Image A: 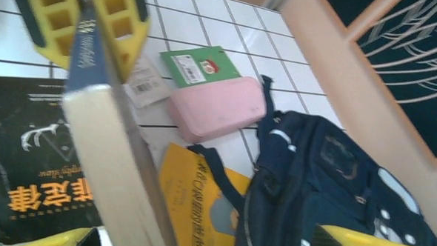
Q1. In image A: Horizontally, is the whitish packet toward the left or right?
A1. Left.

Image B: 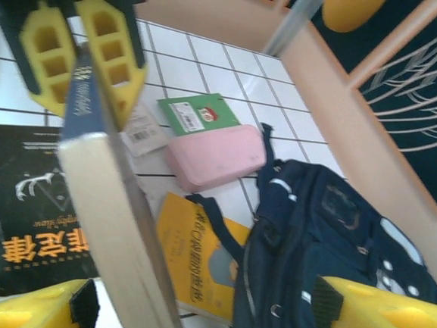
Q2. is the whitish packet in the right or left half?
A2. Left.

